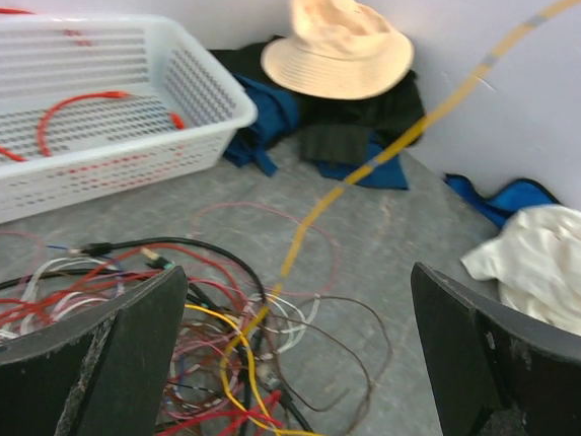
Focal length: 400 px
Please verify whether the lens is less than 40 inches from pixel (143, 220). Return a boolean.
true
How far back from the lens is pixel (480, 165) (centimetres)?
Estimated at 70.5 centimetres.
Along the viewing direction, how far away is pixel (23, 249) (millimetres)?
Roughly 412 millimetres.
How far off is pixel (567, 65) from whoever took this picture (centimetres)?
Its depth is about 56.7 centimetres.
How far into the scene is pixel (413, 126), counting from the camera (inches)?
Approximately 25.4 inches.
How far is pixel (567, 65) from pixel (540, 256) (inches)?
Straight line: 11.2 inches.
